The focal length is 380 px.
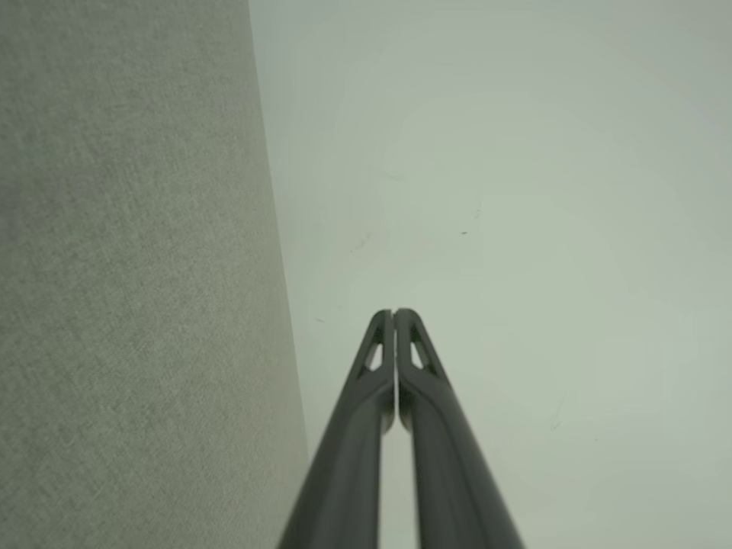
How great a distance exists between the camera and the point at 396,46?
0.449 m

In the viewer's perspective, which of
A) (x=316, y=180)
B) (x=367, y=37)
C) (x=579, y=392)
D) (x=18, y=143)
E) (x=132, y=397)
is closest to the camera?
(x=18, y=143)

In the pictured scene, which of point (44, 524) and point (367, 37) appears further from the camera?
point (367, 37)

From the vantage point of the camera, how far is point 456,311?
0.633 meters

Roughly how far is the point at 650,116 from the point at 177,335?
1.934 ft

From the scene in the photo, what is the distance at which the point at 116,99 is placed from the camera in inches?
6.19

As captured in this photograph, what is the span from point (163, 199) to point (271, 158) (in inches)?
14.38

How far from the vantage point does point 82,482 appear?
0.147 meters

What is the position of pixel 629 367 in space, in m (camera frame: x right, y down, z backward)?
(0.470, 0.166, -0.645)

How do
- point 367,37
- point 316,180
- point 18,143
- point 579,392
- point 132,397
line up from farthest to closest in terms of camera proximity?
point 579,392, point 316,180, point 367,37, point 132,397, point 18,143

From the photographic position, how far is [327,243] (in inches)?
23.22

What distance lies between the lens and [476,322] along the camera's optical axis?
641 millimetres

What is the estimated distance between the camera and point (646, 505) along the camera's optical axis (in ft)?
2.494

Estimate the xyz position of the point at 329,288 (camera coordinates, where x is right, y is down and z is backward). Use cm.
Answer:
(-6.3, 2.3, -63.3)

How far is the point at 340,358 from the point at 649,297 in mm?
539

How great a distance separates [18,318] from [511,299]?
0.604 meters

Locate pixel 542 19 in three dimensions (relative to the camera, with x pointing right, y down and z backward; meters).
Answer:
(0.211, -0.307, -0.423)

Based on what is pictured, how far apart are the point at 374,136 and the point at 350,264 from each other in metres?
0.202

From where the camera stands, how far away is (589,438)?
0.711m

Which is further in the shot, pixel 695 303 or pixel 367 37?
pixel 695 303

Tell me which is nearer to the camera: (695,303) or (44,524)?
(44,524)

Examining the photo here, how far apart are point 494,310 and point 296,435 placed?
371 millimetres

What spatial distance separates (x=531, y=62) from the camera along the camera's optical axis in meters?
0.447
